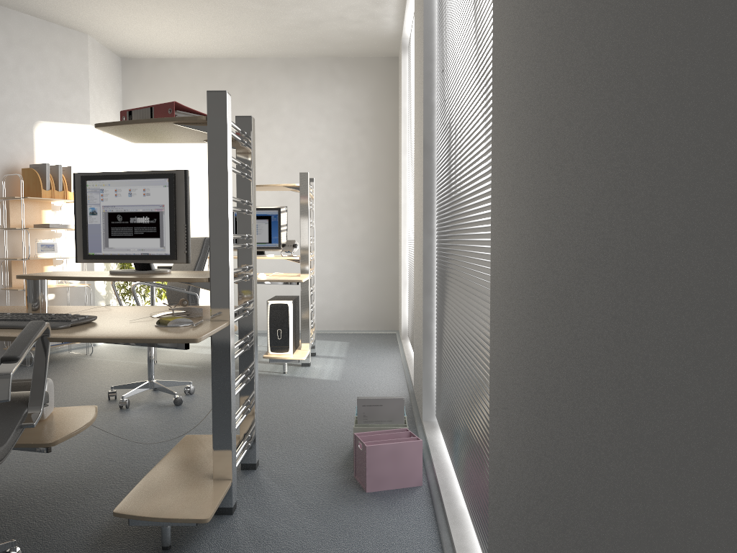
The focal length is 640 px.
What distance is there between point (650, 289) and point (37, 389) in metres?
1.85

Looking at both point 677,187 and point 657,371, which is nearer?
point 677,187

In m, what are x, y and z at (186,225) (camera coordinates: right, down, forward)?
(-0.73, -0.20, 2.56)

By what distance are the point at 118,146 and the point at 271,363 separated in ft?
10.5

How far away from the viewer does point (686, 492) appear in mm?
513

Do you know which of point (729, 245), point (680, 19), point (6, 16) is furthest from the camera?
point (6, 16)

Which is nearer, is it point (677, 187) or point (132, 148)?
point (677, 187)

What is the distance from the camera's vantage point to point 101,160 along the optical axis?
21.0 ft

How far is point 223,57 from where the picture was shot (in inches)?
271

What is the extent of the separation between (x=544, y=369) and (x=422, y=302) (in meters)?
2.51

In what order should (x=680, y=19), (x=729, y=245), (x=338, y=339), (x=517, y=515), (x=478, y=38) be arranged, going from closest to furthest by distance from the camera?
1. (x=729, y=245)
2. (x=680, y=19)
3. (x=517, y=515)
4. (x=478, y=38)
5. (x=338, y=339)

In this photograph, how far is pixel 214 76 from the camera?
22.6 ft

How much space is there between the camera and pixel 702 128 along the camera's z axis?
0.49 m

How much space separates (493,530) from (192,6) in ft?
17.0

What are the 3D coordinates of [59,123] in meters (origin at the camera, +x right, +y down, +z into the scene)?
(-2.84, -1.40, 5.86)

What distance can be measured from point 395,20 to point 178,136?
3.67 m

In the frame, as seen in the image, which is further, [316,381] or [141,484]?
[316,381]

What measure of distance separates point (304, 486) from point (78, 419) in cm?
99

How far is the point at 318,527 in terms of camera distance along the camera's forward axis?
228 cm

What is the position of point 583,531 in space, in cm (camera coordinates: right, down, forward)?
(26, 31, 77)

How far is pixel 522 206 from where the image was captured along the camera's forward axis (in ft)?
3.57

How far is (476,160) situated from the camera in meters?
2.02

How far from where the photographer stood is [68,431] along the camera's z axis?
250 centimetres
